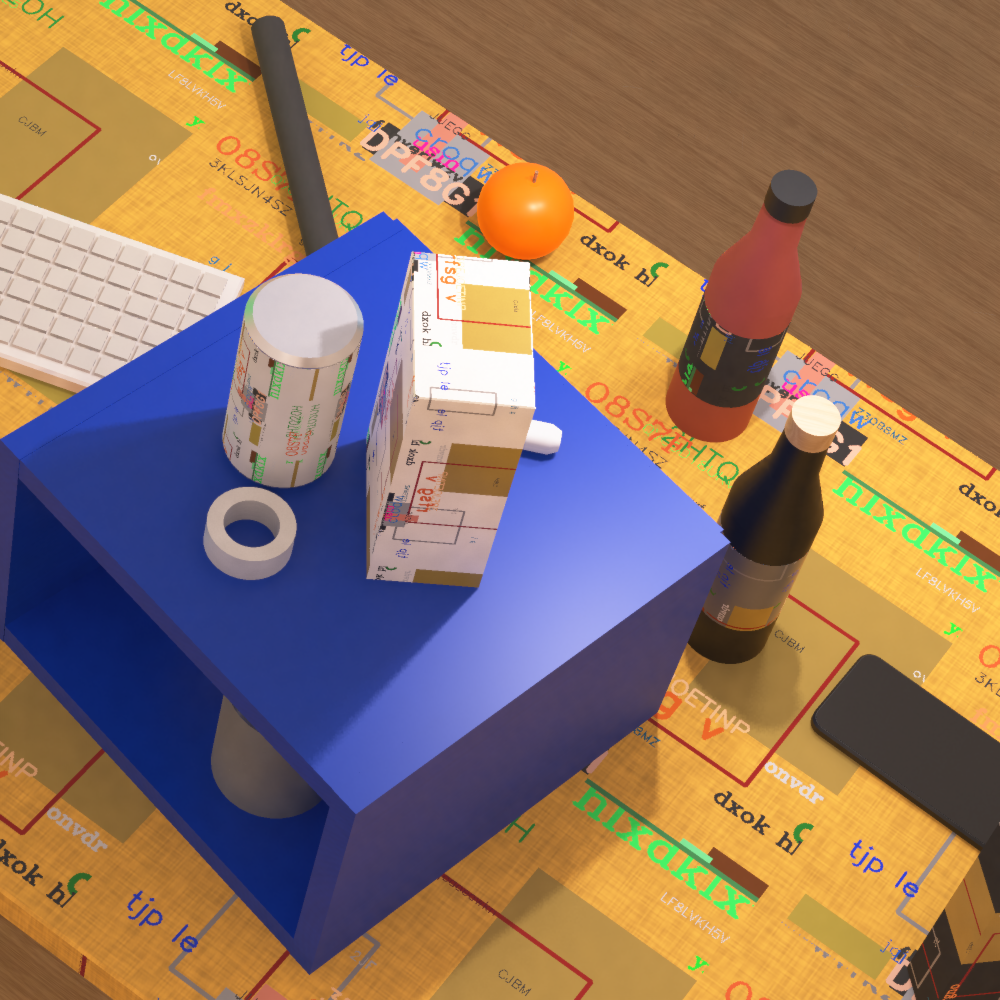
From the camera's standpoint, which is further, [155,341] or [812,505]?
[155,341]

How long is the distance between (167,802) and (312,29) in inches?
26.34

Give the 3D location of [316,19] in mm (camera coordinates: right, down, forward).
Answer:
(-203, -531, 3368)

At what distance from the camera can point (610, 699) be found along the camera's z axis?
6.037 feet

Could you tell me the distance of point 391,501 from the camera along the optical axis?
166.3 cm

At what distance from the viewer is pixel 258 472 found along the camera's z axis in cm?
173.7

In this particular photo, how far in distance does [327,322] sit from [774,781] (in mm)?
463

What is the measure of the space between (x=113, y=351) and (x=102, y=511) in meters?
0.308

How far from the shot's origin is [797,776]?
1933 mm

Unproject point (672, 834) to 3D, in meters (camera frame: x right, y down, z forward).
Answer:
(0.107, 0.208, 1.892)

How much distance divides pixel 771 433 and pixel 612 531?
342 mm

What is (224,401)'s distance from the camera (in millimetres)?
1779

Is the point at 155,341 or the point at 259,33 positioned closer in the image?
the point at 155,341

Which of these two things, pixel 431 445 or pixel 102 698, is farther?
pixel 102 698

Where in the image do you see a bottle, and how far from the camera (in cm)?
(767, 536), 185.9 cm

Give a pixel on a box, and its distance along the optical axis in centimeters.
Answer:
(448, 419), 160.3 centimeters

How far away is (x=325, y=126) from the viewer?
7.145 feet

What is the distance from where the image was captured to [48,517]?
1808mm

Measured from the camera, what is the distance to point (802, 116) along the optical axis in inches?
134.53
